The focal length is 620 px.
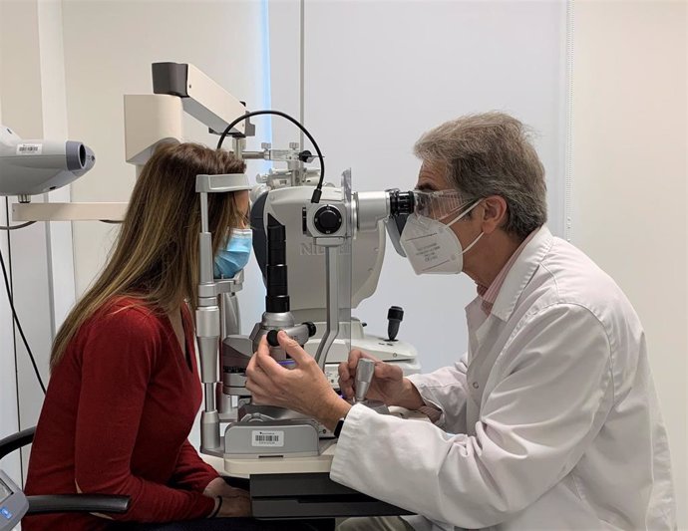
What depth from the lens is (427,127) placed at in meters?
2.39

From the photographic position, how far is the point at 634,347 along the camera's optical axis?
3.22 feet

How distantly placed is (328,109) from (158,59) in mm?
649

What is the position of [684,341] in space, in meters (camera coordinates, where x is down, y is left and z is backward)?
(0.29, -1.30, -2.38)

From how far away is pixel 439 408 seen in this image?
129 cm

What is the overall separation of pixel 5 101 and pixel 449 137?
1.57 meters

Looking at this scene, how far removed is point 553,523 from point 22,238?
1.80 metres

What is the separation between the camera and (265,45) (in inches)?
93.0

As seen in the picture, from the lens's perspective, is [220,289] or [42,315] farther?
[42,315]

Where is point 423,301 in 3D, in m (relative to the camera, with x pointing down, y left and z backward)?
(0.14, -0.31, -2.43)

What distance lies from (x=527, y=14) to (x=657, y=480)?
1.86 metres

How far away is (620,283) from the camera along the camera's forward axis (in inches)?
94.3

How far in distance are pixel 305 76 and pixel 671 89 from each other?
137 cm

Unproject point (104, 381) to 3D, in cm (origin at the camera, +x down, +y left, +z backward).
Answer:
(18, 38, -98)

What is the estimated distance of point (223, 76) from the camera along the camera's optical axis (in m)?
2.32

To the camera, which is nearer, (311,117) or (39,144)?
(39,144)

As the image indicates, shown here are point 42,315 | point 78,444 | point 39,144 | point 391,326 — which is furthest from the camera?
point 42,315

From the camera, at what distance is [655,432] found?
3.41ft

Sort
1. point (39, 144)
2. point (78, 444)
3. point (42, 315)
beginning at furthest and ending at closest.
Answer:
point (42, 315) → point (39, 144) → point (78, 444)

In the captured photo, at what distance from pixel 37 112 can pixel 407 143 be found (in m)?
1.29

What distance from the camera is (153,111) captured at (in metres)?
1.12

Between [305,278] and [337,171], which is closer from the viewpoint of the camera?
[305,278]

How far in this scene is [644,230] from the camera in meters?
2.36
